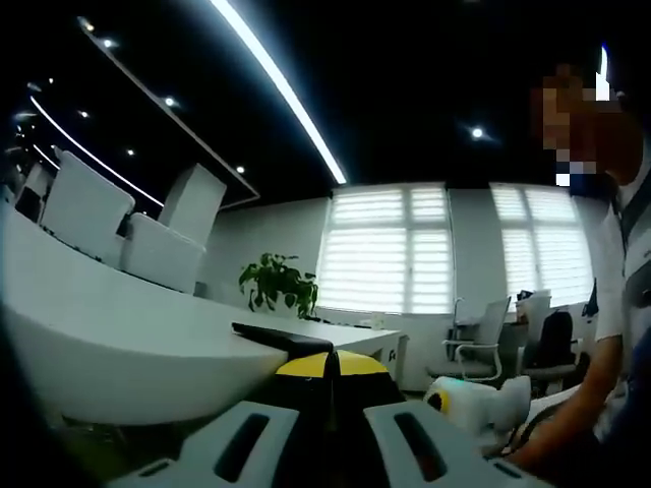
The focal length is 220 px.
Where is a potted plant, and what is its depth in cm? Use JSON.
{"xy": [279, 286], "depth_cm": 102.0}
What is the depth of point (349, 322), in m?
2.36
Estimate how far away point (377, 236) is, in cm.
270.1
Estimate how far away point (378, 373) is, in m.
0.08
